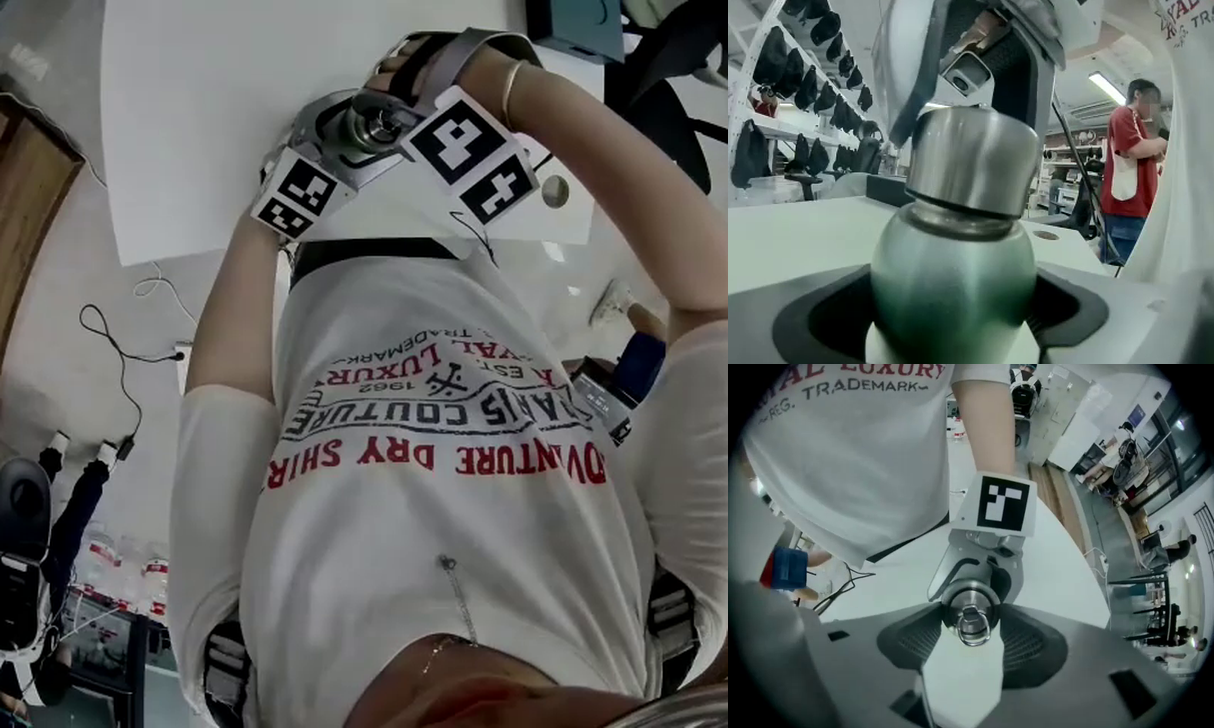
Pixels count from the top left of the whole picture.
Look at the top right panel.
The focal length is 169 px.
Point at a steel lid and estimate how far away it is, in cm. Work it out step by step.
Position in the image: (969, 156)
Endpoints: (960, 210), (986, 107)
Size in pixels = √((986 − 960)² + (210 − 107)²) = 106 px
Physical size ≈ 4.0 cm
Depth = focal length × physical size ÷ size in pixels = 169 × 4.0 ÷ 106 = 6.4 cm
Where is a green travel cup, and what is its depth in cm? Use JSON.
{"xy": [948, 291], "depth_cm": 5.7}
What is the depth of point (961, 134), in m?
0.060
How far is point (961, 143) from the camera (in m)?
0.061
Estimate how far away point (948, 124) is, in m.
0.062
